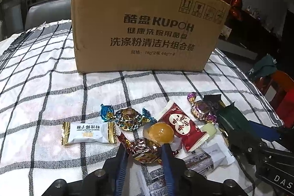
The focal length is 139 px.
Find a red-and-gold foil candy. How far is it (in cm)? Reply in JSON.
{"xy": [144, 150], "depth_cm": 11.5}
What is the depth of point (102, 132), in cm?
13.4
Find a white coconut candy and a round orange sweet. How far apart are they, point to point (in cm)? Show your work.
White coconut candy: at (88, 133), depth ≈ 12.9 cm
Round orange sweet: at (160, 133), depth ≈ 13.7 cm
Difference in the image plane ≈ 7.1 cm
Depth difference = 13.7 - 12.9 = 0.8 cm
Total distance = √(difference in the image plane² + depth difference²) = √(7.1² + 0.8²) = 7.1 cm
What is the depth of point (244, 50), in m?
2.18
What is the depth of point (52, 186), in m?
0.06
